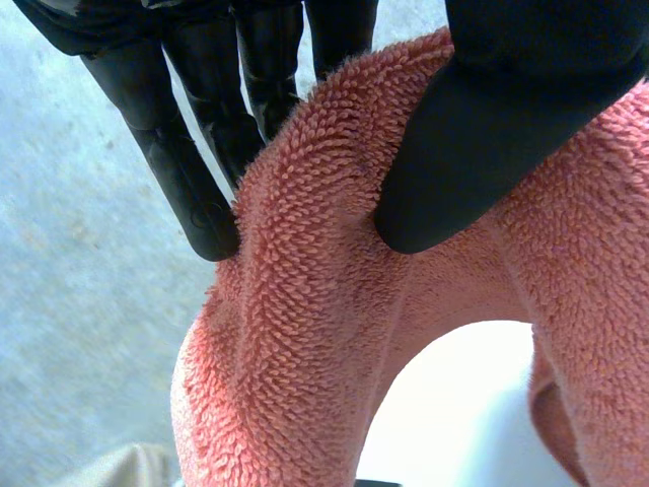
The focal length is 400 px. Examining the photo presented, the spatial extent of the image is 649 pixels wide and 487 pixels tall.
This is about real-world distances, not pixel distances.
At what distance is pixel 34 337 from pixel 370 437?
1.663 feet

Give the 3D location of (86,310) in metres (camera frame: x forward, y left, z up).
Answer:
(0.606, 0.367, -0.098)

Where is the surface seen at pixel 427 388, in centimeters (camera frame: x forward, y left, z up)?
(45.0, -11.6, -16.0)

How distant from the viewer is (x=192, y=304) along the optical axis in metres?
0.66

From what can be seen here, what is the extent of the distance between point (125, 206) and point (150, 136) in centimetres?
57.4

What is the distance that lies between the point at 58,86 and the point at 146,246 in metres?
0.27

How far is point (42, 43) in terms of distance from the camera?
589mm

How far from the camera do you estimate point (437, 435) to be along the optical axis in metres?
0.38

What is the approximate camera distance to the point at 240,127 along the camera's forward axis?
132 millimetres

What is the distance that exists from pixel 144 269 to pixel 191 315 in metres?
0.10

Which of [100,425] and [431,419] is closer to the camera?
[431,419]

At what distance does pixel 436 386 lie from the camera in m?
0.44

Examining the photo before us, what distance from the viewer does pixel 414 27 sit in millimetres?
815

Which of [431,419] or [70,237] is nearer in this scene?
[431,419]

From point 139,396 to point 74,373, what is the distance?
3.97 inches

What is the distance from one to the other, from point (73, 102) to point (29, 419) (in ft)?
1.57

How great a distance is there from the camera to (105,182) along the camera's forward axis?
0.62 metres

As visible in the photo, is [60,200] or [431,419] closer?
[431,419]

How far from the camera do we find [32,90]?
1.918ft

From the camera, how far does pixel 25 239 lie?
0.58 metres

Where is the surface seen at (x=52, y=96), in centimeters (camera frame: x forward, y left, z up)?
(59.3, 41.1, 22.6)
